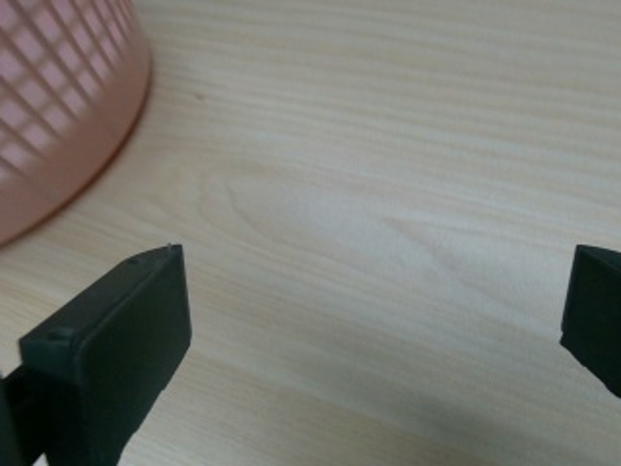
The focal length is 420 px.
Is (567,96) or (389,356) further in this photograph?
(567,96)

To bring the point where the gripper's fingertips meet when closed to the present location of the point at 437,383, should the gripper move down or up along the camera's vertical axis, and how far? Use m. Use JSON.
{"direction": "down", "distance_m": 0.042}

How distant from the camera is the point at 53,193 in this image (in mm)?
180

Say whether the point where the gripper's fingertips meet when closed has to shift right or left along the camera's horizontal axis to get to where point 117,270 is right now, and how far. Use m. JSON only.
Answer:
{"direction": "left", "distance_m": 0.051}

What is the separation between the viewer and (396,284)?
0.494ft

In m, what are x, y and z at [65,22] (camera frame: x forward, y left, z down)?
(0.157, 0.088, -0.076)

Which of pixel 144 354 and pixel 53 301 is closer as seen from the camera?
pixel 144 354

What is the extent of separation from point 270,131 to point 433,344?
115 mm

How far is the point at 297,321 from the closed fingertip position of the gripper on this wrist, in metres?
0.050

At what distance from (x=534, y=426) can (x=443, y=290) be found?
50 millimetres

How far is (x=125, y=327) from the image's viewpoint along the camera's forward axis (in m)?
0.067

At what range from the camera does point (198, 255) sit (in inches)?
6.62

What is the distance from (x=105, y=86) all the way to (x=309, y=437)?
0.520 feet

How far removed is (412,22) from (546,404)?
18.4 cm

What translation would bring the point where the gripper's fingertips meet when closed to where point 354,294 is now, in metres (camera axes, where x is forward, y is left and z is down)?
(0.040, 0.001, 0.016)

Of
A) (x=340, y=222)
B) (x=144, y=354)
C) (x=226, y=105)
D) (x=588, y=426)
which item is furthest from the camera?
(x=226, y=105)

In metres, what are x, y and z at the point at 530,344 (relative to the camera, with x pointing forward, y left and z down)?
(0.134, -0.073, 0.037)

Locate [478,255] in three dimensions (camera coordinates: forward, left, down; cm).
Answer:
(15.1, -6.2, 0.8)

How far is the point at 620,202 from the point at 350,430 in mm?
130

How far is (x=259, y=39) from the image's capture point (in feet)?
0.726

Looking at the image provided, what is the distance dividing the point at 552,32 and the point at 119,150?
213mm

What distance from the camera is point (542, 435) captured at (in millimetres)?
122

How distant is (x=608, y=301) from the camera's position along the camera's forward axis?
0.243 feet

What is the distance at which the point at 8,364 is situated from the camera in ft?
0.523

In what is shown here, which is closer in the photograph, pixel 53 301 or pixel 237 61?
pixel 53 301

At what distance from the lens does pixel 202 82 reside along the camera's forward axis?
0.212 meters

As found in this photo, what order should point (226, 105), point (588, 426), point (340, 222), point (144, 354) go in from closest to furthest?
point (144, 354)
point (588, 426)
point (340, 222)
point (226, 105)
